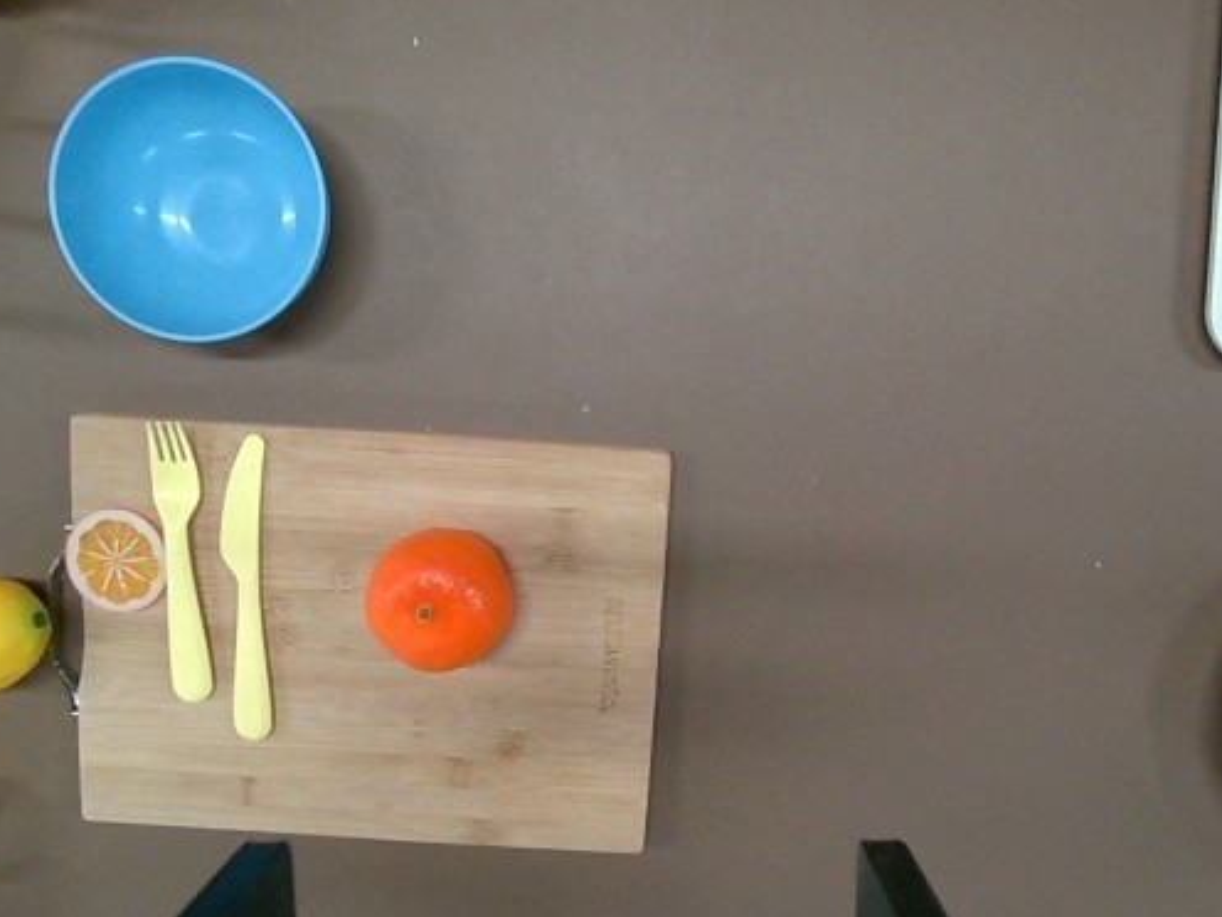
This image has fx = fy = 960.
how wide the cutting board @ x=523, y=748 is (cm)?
32.5cm
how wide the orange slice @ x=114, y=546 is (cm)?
5.5cm
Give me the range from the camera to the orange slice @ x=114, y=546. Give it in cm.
52.9cm
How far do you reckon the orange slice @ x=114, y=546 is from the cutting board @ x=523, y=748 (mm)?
256mm
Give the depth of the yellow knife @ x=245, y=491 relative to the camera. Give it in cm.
52.6cm
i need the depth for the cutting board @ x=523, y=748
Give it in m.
0.554m
